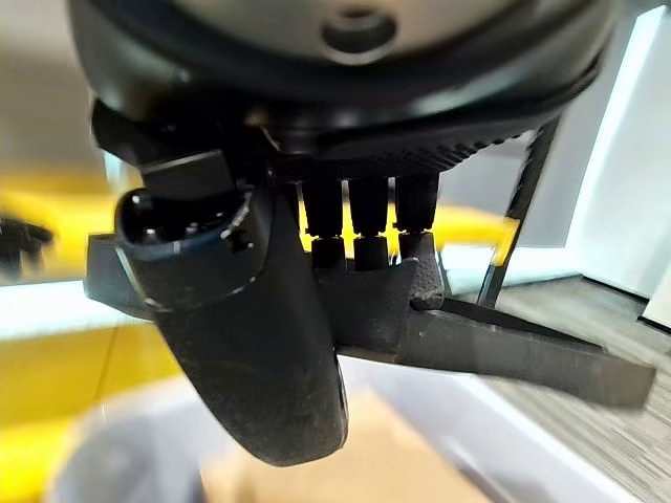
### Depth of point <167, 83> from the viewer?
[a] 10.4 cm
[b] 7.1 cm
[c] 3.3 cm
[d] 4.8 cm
[d]

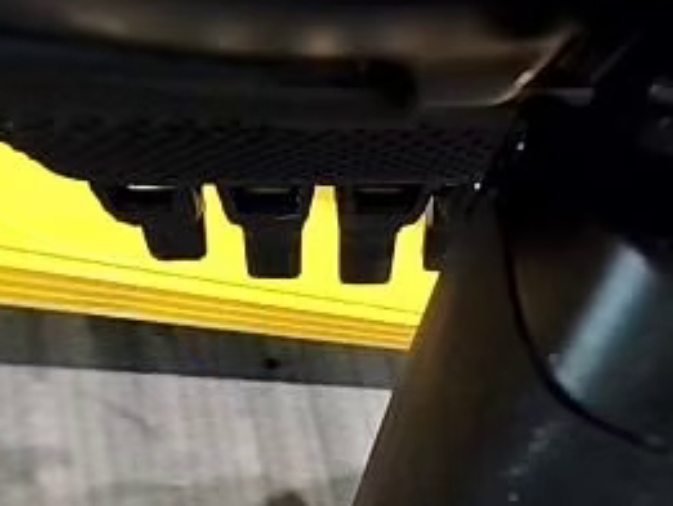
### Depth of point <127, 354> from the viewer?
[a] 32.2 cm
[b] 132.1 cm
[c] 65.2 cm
[c]

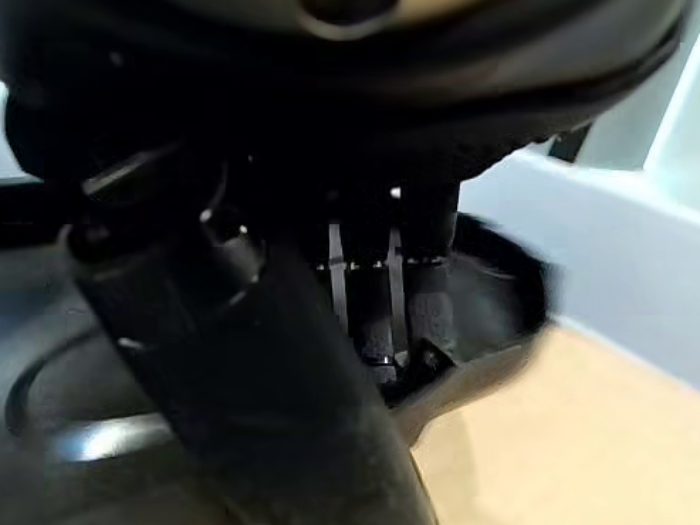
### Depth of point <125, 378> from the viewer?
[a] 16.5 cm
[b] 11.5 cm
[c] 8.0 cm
[a]

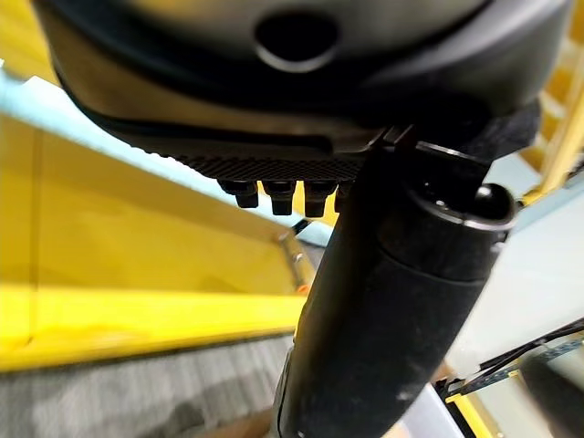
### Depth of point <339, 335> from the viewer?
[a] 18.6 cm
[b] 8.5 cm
[b]

